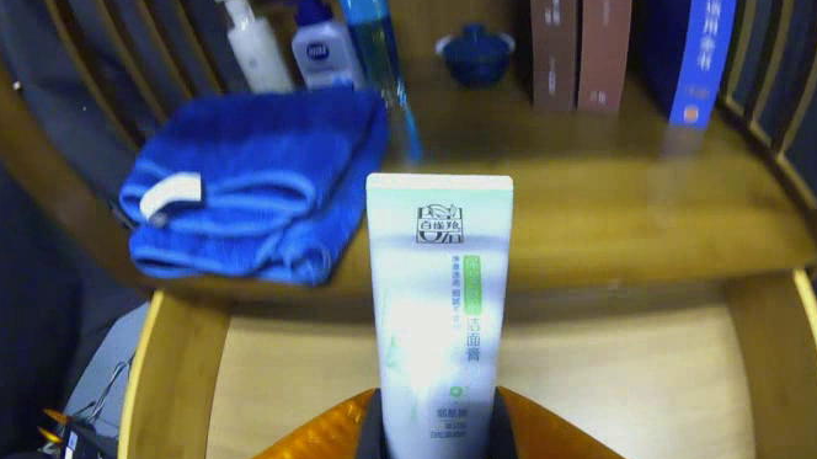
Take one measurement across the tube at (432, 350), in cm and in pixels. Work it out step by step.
Physical size ≈ 3.6 cm
Edges: (378, 350), (498, 350)
Size in the image = 498 − 378 = 120 px
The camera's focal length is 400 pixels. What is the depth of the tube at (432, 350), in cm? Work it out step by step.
Distance from the camera = focal length × physical size / size in the image = 400 × 3.6 / 120 = 12.0 cm
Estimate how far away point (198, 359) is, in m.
0.30
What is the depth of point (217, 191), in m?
0.24
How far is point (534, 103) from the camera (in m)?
0.33
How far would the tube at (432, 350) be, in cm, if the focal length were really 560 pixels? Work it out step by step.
Distance from the camera = focal length × physical size / size in the image = 560 × 3.6 / 120 = 16.8 cm
